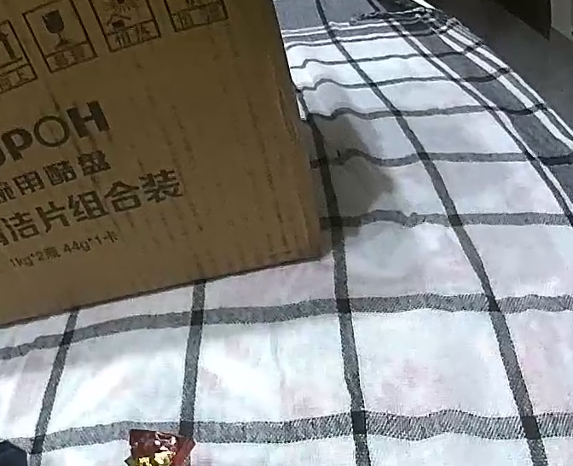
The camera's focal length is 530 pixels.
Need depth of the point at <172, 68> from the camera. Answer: 0.164 m
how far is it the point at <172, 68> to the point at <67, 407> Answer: 0.134 m
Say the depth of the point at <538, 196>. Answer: 0.239 m
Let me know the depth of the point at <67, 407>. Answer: 0.186 m
